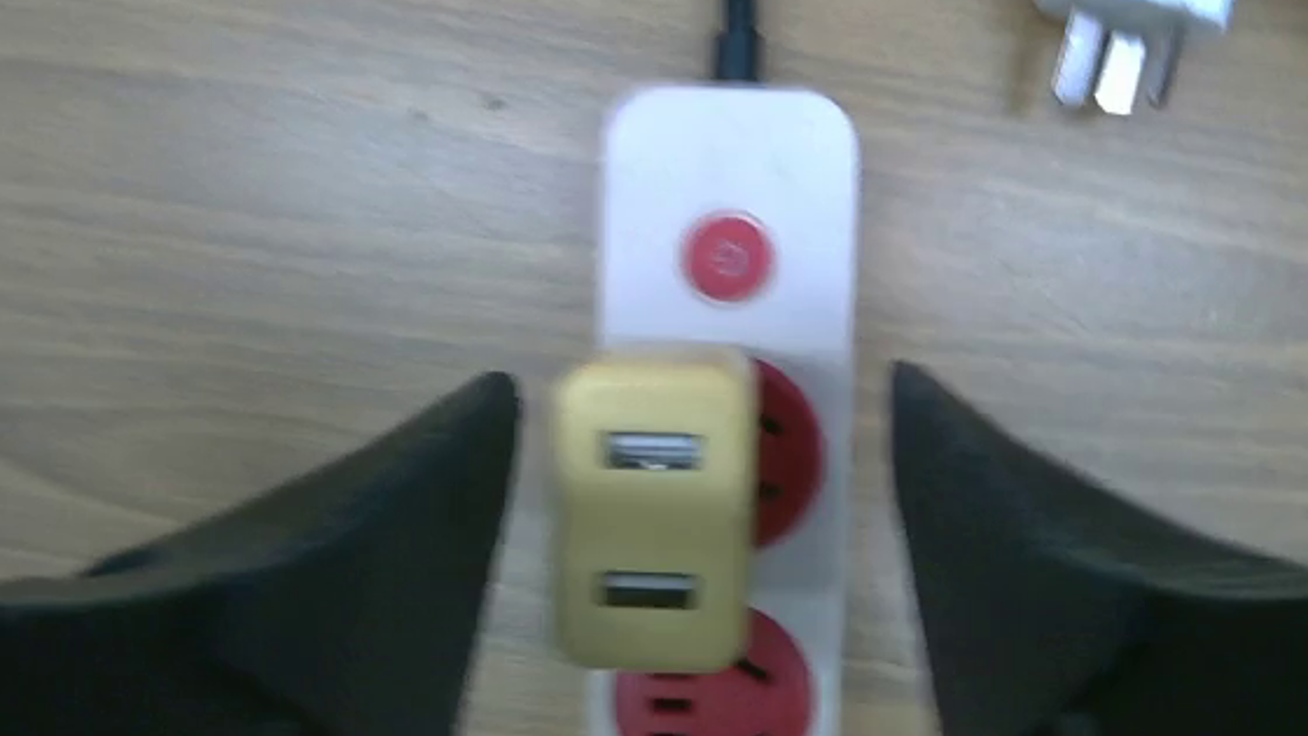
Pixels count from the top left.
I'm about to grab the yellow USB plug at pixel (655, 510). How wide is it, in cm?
2.6cm

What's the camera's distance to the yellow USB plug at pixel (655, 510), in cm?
11.9cm

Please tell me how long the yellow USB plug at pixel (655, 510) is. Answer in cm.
4.2cm

